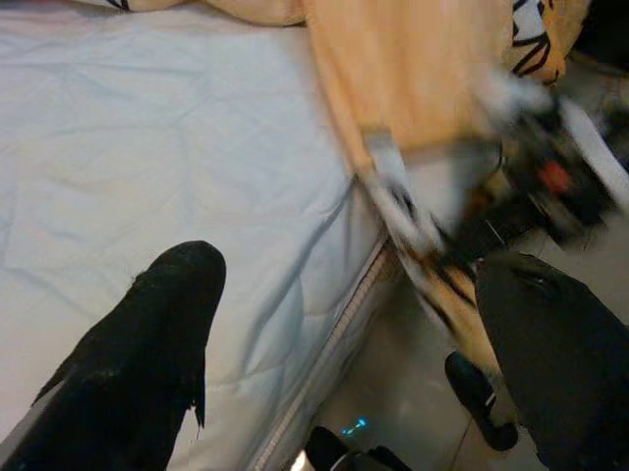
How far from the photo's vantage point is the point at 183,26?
0.35m

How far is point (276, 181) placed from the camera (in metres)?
0.29

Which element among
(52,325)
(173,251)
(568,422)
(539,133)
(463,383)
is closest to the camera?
(568,422)

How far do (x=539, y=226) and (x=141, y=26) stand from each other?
34.9cm

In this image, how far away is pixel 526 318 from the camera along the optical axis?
0.263 feet

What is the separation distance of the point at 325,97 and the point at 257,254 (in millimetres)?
136

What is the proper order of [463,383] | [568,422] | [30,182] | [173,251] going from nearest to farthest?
[568,422] < [173,251] < [30,182] < [463,383]

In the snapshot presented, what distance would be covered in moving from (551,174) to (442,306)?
0.11m

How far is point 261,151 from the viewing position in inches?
11.68

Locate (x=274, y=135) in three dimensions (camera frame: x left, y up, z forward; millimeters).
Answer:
(32, 76, 302)

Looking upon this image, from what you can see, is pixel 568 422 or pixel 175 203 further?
pixel 175 203

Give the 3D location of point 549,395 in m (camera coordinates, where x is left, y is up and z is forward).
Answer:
(-0.040, -0.027, 0.070)

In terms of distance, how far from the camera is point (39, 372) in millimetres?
234

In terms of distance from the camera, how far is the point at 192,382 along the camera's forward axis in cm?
8.0

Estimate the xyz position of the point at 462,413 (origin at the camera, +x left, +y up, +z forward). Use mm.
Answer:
(-296, -360, 826)

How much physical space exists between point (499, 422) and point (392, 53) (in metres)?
0.77

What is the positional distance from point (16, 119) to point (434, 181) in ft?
1.03

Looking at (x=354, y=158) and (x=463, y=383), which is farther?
(x=463, y=383)

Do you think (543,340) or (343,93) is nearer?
(543,340)

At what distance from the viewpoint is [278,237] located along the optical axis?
273 mm

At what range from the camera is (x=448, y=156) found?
27.6cm

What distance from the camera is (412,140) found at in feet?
0.93
